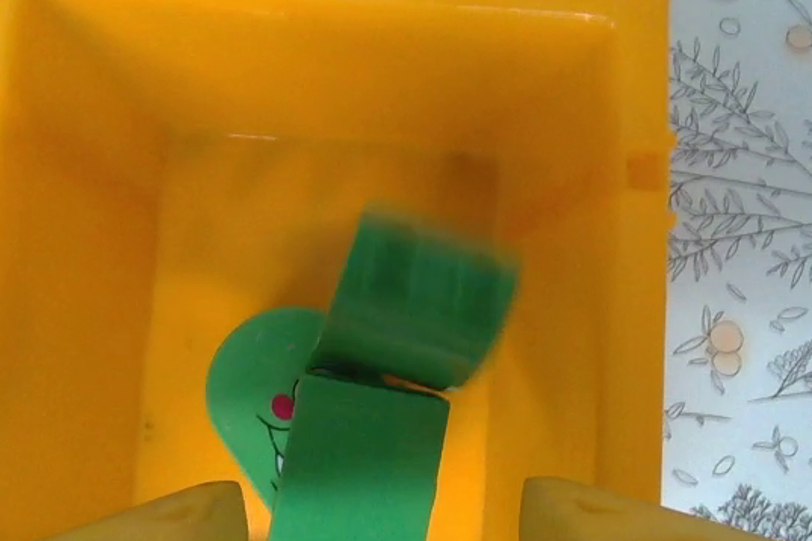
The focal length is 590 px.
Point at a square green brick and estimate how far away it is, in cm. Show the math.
Position in the image: (357, 490)
Opposite edges: (281, 476), (433, 502)
Size in pixels = √((433 - 281)² + (502 - 476)²) = 154 px
Actual size ≈ 3.1 cm
Distance = focal length · actual size / size in pixels = 590 · 3.1 / 154 = 11.9 cm
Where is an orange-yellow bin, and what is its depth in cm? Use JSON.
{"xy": [182, 112], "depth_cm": 15.4}
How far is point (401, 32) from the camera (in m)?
0.111
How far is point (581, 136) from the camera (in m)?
0.110
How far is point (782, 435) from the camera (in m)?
0.174
